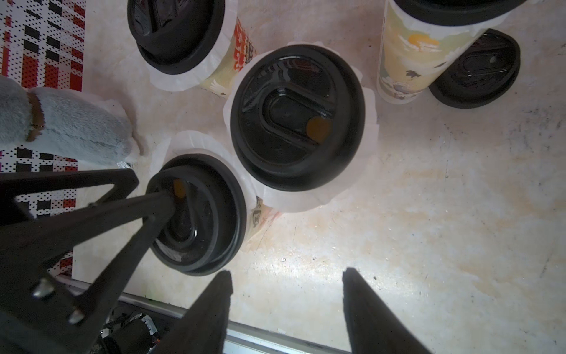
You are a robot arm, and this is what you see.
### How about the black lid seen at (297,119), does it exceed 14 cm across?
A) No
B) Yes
A)

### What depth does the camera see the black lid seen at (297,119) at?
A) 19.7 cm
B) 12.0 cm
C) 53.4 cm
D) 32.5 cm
B)

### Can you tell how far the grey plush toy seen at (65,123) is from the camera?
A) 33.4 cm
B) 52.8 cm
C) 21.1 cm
A)

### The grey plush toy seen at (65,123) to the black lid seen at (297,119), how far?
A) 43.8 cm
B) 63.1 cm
A)

